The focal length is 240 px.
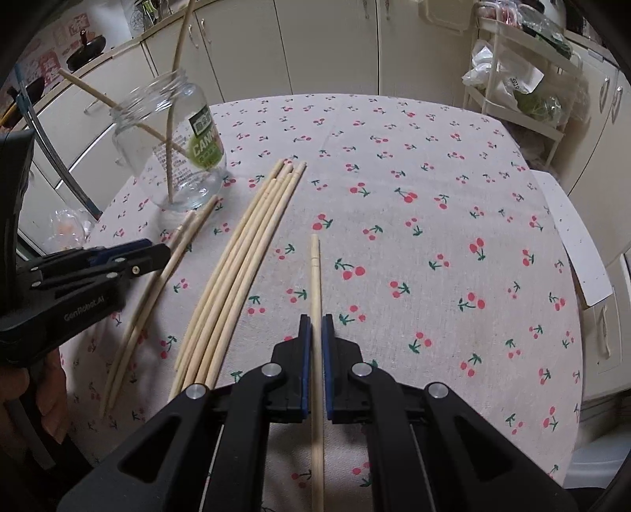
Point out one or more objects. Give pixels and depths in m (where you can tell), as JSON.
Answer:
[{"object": "cherry-print tablecloth", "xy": [394, 158], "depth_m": 0.200}, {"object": "single chopstick", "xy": [314, 276], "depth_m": 0.148}, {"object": "white wire rack", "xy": [513, 79]}, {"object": "clear glass jar", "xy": [174, 146]}]

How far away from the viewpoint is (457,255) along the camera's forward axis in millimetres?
143

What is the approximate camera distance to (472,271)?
0.136 meters

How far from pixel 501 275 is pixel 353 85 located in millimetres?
985

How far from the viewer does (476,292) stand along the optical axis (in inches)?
5.05

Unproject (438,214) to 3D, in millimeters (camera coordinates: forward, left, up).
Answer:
(161, -89, 37)

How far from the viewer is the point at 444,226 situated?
156 millimetres

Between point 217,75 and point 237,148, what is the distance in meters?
1.025

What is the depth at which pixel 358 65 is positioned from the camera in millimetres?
697

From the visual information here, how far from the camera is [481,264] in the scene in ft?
0.450

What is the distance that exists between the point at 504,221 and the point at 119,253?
30.1cm

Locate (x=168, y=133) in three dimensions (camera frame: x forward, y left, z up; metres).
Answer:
(0.128, 0.103, 0.091)

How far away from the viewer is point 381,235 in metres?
0.158

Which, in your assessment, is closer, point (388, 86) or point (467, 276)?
point (467, 276)

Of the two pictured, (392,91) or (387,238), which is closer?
(387,238)

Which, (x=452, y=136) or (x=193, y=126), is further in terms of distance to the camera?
(x=452, y=136)

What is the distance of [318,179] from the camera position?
19.4cm

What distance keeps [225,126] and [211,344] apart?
11.22 inches
